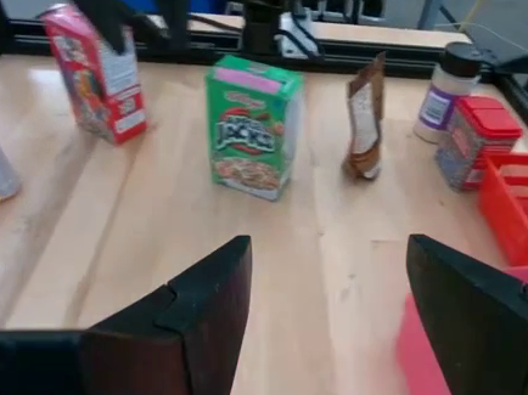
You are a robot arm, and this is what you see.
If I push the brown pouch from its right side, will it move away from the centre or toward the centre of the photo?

toward the centre

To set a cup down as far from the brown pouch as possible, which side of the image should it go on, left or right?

left

